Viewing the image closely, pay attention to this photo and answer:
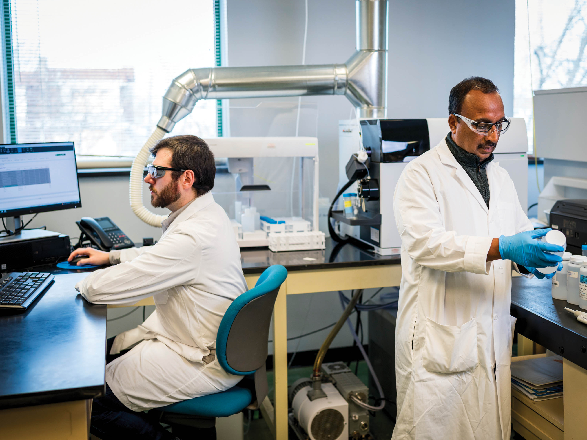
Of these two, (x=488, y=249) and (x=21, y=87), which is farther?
(x=21, y=87)

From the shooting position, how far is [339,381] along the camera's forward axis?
2385mm

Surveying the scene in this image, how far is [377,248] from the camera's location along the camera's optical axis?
7.54 feet

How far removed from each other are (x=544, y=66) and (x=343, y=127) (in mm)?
1659

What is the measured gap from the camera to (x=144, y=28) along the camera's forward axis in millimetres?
2822

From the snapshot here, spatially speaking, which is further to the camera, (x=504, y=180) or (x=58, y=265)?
(x=58, y=265)

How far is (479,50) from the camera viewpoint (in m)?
3.14

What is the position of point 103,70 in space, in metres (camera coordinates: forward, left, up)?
(2.80, 1.02, 0.80)

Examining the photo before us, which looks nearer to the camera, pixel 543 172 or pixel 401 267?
pixel 401 267

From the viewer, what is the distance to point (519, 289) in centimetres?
181

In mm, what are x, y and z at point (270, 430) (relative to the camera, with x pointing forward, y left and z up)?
(2397, 105, -975)

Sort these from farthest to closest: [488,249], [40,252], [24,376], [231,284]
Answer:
[40,252]
[231,284]
[488,249]
[24,376]

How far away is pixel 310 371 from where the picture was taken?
3.04 meters

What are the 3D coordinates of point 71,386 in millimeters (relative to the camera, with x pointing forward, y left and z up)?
(1023, 435, -327)

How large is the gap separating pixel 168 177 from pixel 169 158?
0.06 m

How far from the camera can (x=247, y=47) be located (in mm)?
2846

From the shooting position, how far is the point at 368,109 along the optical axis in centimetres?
259

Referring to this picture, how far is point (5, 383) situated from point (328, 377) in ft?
5.28

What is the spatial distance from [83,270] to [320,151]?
4.87ft

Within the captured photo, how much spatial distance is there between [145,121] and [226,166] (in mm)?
629

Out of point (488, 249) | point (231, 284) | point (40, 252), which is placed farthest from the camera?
point (40, 252)

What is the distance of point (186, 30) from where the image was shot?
9.43 ft

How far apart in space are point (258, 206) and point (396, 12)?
4.73 feet
